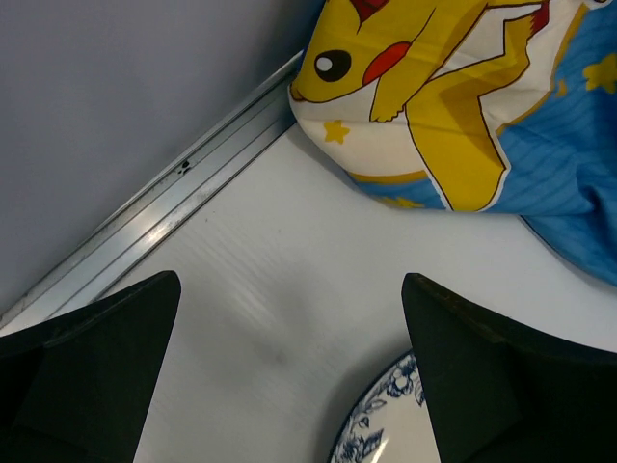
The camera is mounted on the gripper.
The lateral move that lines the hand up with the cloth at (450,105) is 0.10 m to the right.
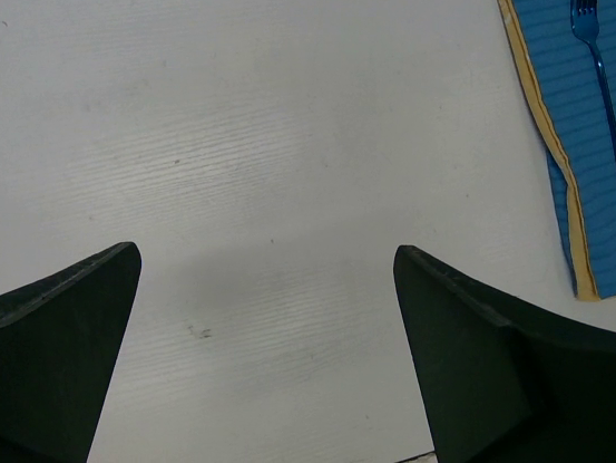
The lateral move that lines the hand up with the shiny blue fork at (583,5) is 0.25 m to the right.
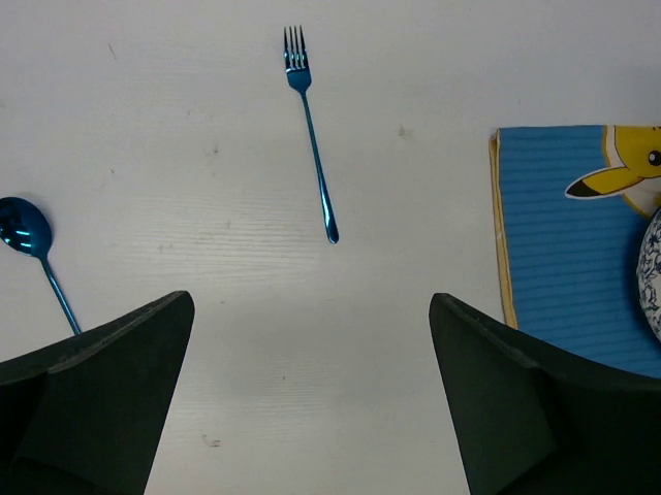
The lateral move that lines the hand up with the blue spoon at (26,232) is 0.25 m to the left.
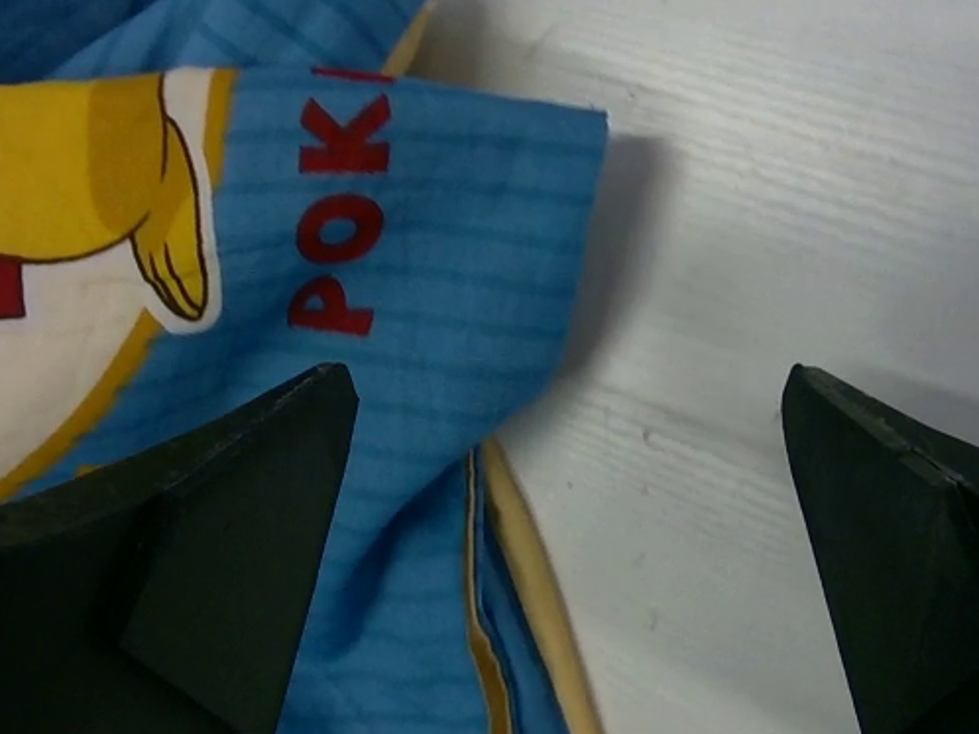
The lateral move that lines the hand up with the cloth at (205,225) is 0.09 m to the left.
